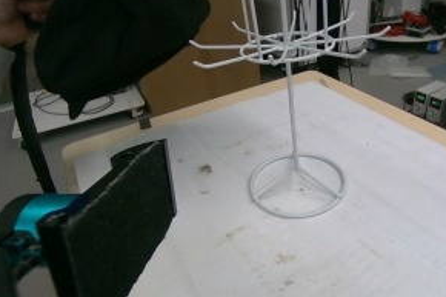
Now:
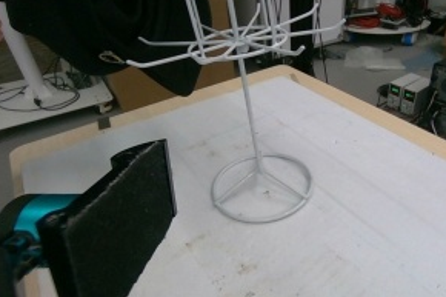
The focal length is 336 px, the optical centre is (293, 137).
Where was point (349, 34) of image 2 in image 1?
[374, 42]
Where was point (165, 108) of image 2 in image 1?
[201, 110]
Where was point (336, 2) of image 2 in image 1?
[361, 10]
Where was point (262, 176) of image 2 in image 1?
[297, 174]
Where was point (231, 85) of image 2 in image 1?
[263, 89]
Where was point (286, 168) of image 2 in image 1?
[319, 167]
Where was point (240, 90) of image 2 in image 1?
[272, 93]
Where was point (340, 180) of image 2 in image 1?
[372, 180]
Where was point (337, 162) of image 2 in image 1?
[369, 163]
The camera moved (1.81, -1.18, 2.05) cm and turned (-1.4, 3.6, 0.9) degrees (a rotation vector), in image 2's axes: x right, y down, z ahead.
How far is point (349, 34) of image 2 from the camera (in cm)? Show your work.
In image 1: (374, 42)
Lens distortion: small
Corrected for the turn = (374, 42) rotated by (1.4, -3.6, -0.9) degrees = (351, 33)
Shift in x = 351 − 349 = 2 px, too small to triangulate
Depth ≈ 324.3 cm
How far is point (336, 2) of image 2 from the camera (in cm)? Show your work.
In image 1: (361, 10)
Lens distortion: small
Corrected for the turn = (361, 10) rotated by (1.4, -3.6, -0.9) degrees = (338, 1)
Shift in x = 338 − 336 = 2 px, too small to triangulate
Depth ≈ 274.5 cm
